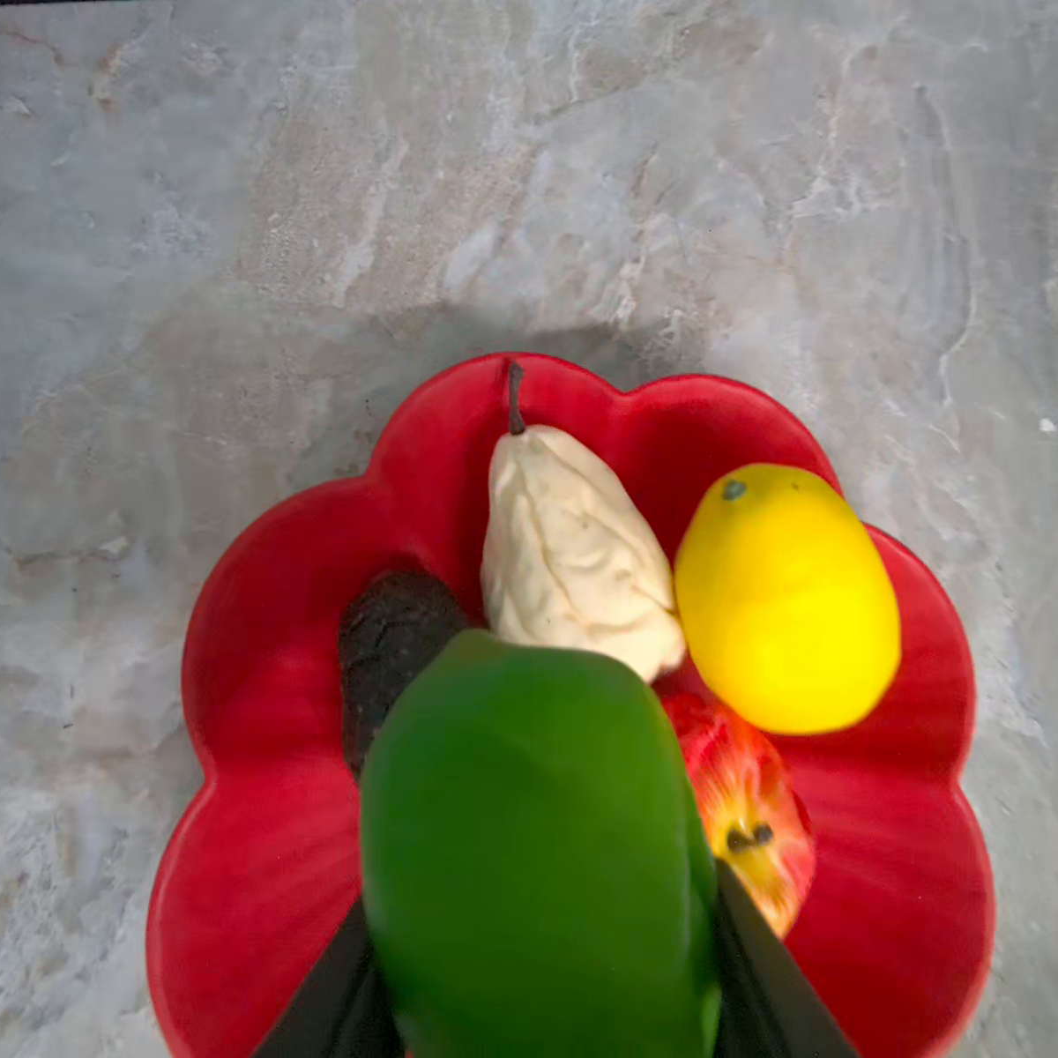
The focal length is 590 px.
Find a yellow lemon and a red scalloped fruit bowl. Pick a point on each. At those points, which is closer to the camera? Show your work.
Yellow lemon: pixel (784, 589), depth ~ 15.6 cm
Red scalloped fruit bowl: pixel (890, 942), depth ~ 19.3 cm
Compare the depths: 15.6 < 19.3
Closer to the camera: yellow lemon
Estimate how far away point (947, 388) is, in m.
0.28
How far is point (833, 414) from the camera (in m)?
0.27
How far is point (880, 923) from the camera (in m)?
0.20
